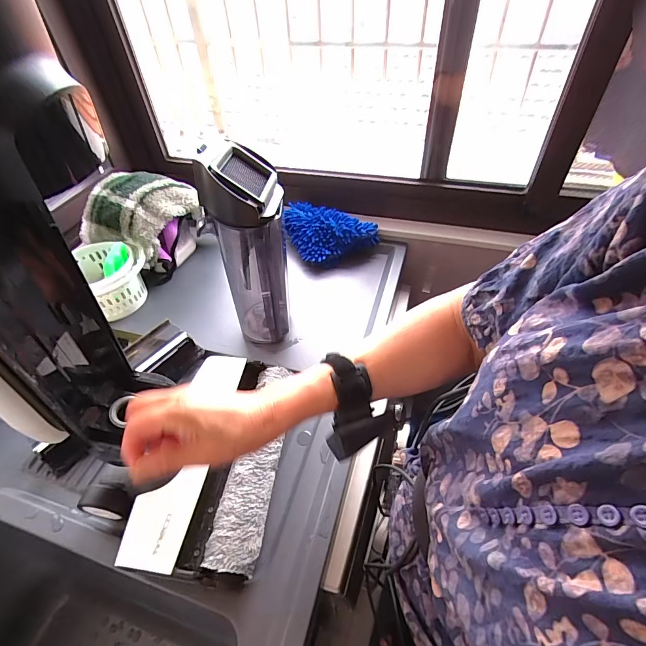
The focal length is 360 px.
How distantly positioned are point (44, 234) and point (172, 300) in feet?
1.51

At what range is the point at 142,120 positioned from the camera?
0.83 meters

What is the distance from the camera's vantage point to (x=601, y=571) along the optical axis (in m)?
0.17

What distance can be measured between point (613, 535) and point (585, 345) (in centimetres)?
9.2

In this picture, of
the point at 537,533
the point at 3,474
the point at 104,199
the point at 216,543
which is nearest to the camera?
the point at 537,533

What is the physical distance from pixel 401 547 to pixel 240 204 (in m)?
0.41

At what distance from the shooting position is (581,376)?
0.20 m

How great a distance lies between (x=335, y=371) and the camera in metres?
0.35

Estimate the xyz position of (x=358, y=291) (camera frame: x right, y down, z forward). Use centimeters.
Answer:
(7.0, -6.2, 71.6)

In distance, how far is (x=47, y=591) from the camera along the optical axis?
55.4cm

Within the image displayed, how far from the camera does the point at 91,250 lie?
27.39 inches

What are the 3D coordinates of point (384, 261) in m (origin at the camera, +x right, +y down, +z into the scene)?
(0.129, -0.129, 0.759)

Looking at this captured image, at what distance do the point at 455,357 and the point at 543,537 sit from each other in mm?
198

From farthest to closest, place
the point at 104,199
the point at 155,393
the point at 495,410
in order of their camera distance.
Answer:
the point at 104,199
the point at 155,393
the point at 495,410

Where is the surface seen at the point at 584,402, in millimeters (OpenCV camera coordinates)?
(143, 44, 200)

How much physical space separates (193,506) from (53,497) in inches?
9.36

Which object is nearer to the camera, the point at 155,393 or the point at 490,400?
the point at 490,400

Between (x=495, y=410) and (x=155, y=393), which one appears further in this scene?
(x=155, y=393)

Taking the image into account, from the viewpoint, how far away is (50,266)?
306mm

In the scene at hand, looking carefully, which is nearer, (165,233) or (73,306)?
(73,306)

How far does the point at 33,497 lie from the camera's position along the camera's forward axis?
480 mm

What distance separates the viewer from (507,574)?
204 millimetres

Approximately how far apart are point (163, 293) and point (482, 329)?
0.62 m
